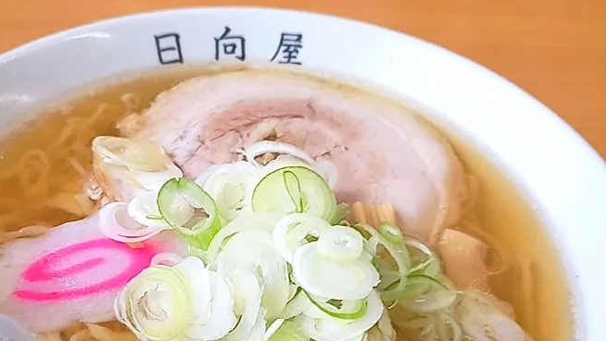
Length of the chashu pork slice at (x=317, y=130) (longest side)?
Around 9.5cm long.
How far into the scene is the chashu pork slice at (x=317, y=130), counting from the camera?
Estimated at 33.3cm.
